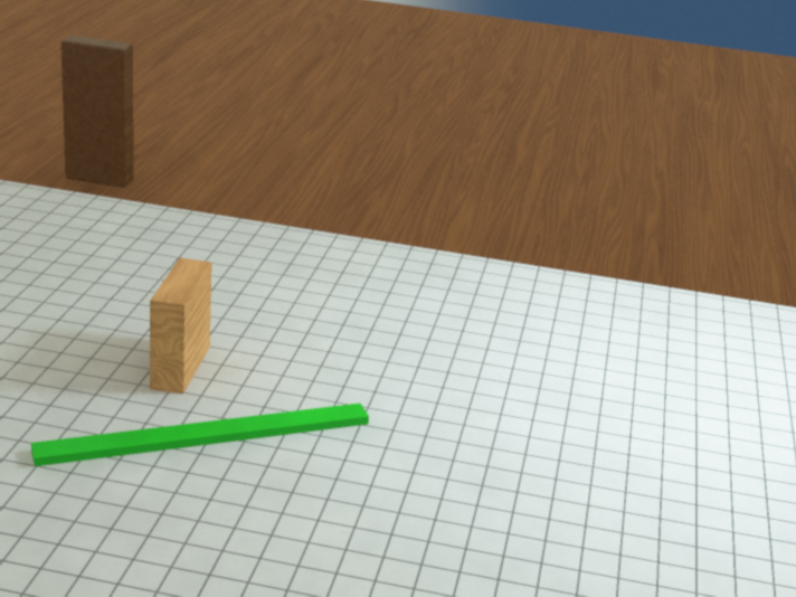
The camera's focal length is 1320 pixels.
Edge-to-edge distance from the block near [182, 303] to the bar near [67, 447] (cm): 6.0 cm
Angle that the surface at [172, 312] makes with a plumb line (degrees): 0°
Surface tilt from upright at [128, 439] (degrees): 90°
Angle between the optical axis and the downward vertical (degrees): 63°
